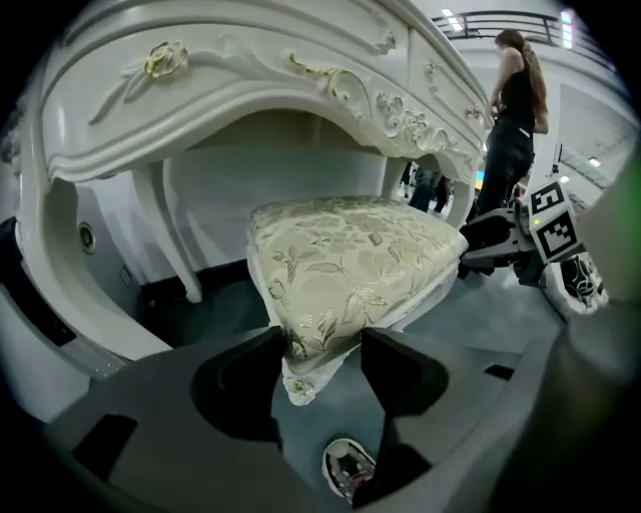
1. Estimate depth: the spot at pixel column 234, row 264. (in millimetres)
Around 588 millimetres
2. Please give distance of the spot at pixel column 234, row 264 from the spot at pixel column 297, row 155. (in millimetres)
Around 494 millimetres
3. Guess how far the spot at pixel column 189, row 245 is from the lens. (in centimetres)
Around 45.5 centimetres
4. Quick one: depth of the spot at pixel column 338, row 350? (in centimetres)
Around 8.9 centimetres
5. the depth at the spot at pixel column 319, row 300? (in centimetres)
Around 9.5 centimetres
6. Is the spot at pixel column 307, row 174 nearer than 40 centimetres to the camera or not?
No
